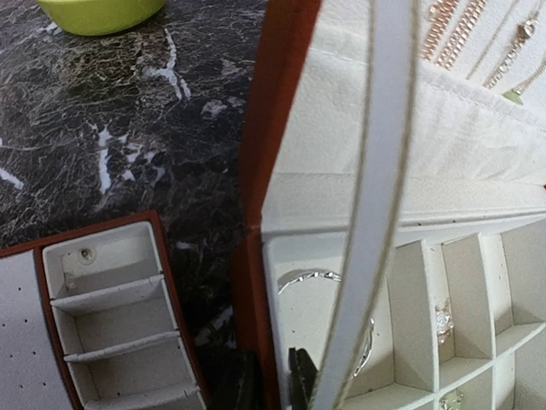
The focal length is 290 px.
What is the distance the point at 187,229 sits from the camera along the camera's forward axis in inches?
5.65

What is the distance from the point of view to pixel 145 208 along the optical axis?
0.463 feet

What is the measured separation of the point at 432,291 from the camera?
0.412 ft

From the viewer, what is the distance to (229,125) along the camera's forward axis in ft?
0.54

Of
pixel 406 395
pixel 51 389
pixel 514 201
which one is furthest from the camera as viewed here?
pixel 514 201

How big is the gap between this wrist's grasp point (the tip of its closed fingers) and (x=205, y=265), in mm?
63

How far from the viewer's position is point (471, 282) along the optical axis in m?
0.14

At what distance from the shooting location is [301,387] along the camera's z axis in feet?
0.22

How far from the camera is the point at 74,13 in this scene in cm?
12.0

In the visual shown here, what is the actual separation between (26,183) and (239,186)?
0.411ft

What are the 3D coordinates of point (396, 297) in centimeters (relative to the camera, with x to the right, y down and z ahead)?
(7.2, 5.0, 14.5)

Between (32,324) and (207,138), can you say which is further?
(207,138)

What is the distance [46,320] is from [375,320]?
16.3cm

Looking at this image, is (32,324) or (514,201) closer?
(32,324)

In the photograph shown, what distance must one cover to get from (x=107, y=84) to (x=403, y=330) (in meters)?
0.23

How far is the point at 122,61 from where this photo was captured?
0.16m

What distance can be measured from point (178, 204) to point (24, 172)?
0.322ft

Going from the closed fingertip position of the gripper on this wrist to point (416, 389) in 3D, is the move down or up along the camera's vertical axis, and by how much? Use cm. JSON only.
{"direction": "down", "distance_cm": 4.1}

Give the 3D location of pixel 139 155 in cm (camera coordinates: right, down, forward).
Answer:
(-6.9, -2.8, 14.8)

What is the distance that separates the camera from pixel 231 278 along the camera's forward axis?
0.428ft

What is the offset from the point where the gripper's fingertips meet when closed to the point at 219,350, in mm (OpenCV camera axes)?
(-25, 16, 37)

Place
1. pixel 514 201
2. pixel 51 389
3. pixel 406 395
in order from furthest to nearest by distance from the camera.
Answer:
1. pixel 514 201
2. pixel 406 395
3. pixel 51 389

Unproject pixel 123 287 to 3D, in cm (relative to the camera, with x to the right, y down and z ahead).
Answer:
(-5.9, 3.4, 10.9)

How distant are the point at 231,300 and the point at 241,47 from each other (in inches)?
6.54

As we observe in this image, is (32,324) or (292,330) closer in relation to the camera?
(32,324)

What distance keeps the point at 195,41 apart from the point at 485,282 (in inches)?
9.63

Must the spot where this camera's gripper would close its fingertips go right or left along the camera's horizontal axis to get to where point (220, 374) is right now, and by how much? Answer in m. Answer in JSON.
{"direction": "left", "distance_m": 0.025}
